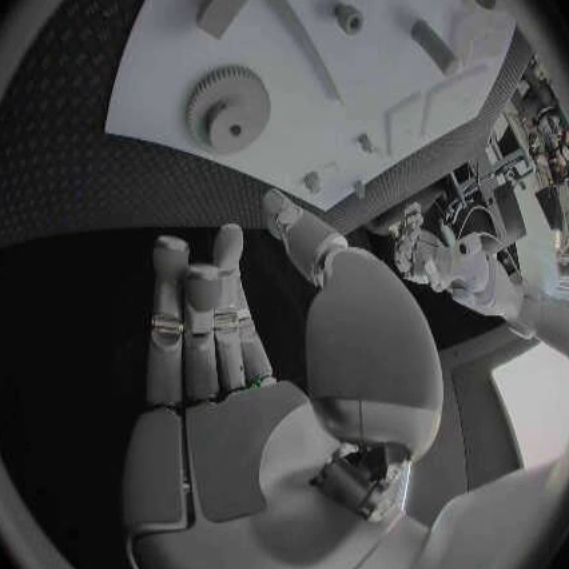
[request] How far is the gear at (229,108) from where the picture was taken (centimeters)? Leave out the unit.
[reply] 8.7
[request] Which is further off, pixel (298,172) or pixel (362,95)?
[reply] pixel (298,172)
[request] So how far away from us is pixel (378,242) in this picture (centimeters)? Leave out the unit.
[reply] 257.4
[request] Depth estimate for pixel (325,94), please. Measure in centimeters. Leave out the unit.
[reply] 11.8
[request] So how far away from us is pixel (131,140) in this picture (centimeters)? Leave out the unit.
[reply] 8.4
